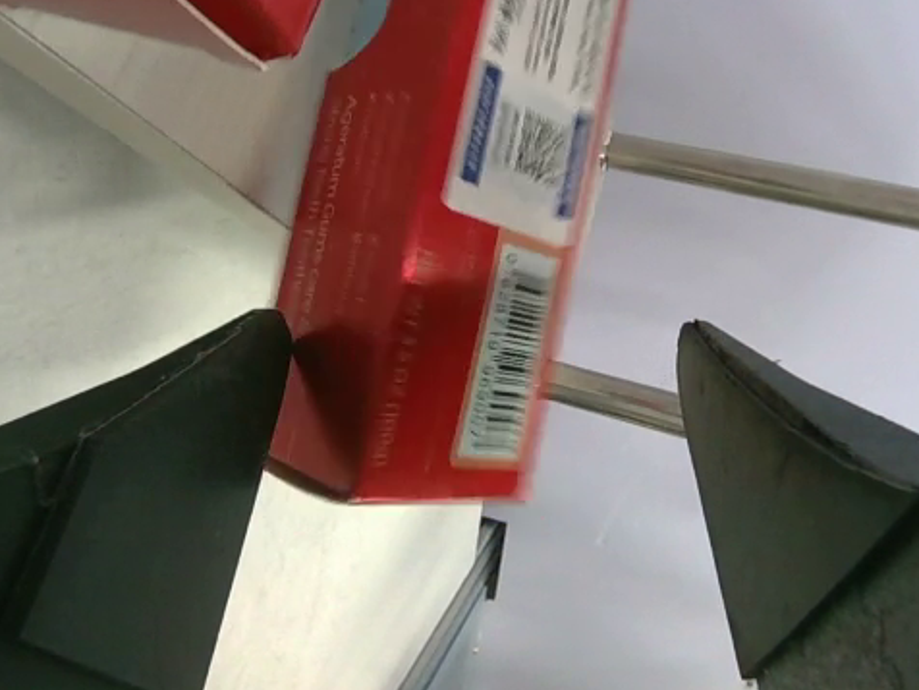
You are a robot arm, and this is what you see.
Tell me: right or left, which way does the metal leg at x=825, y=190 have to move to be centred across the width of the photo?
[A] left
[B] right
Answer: A
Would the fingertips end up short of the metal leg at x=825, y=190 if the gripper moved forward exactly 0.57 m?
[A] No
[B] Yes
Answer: A
